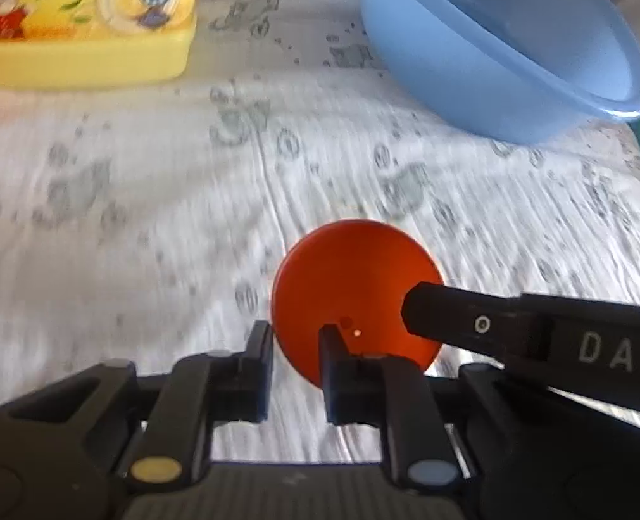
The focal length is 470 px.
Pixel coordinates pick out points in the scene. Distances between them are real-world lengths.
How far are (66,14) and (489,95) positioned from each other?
0.258m

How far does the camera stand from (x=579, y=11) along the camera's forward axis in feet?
1.144

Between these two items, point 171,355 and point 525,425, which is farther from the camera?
point 171,355

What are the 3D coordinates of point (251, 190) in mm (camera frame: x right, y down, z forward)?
(-37, -37, 249)

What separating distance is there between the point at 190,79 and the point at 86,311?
16.3 cm

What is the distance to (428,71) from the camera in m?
0.289

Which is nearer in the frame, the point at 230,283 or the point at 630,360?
the point at 630,360

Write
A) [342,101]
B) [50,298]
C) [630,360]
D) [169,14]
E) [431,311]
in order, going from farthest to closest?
1. [342,101]
2. [169,14]
3. [50,298]
4. [431,311]
5. [630,360]

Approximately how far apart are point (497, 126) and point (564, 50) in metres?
0.163

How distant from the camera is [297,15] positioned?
1.086 ft

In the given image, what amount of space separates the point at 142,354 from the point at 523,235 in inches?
9.42

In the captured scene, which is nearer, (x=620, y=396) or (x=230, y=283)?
(x=620, y=396)

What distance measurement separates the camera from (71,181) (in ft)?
0.725

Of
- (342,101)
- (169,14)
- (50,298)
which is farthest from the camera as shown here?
(342,101)

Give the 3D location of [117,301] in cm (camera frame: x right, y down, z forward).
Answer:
(-9.2, 2.0, 20.1)

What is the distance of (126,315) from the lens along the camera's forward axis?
199mm

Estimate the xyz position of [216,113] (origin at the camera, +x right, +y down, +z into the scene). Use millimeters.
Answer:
(-62, -87, 267)

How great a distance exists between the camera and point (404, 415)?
0.081 m

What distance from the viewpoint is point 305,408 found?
0.667 feet

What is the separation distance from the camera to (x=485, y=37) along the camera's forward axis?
223 mm

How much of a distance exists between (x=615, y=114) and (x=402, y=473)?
280 mm

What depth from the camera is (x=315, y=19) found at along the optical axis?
34.0 centimetres

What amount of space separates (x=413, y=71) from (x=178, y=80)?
15.8 cm
